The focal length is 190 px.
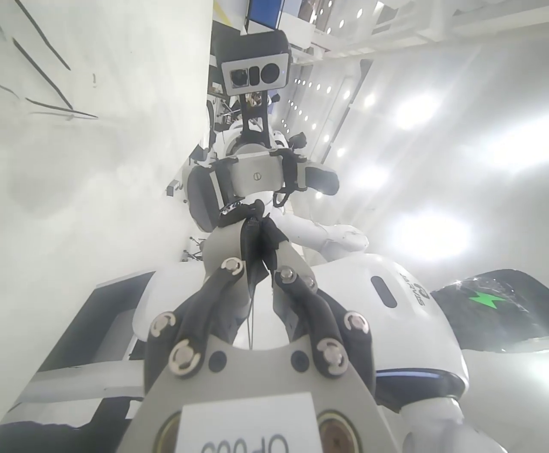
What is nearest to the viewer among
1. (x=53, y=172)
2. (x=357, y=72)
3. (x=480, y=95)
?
(x=53, y=172)

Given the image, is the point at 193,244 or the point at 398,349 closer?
the point at 398,349

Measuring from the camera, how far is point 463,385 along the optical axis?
329mm

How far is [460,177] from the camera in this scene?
3424mm

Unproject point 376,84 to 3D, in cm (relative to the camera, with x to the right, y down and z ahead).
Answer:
(285.6, -355.3, 484.2)

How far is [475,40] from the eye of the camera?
336.8 centimetres

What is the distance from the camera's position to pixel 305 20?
4710mm

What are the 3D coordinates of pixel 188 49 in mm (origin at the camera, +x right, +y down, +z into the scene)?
(-155, -359, 390)

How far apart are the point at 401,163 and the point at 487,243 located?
2.085 meters

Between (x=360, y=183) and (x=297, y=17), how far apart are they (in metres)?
4.295

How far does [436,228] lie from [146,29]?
486.2 centimetres

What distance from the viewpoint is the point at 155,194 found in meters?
0.366

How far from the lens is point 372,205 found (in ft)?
15.358

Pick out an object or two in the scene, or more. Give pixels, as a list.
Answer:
- thin black zip tie (250, 317)

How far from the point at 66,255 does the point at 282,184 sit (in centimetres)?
22.5

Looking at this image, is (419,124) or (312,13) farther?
(312,13)

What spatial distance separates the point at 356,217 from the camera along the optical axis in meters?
5.013

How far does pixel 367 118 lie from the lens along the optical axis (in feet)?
16.361
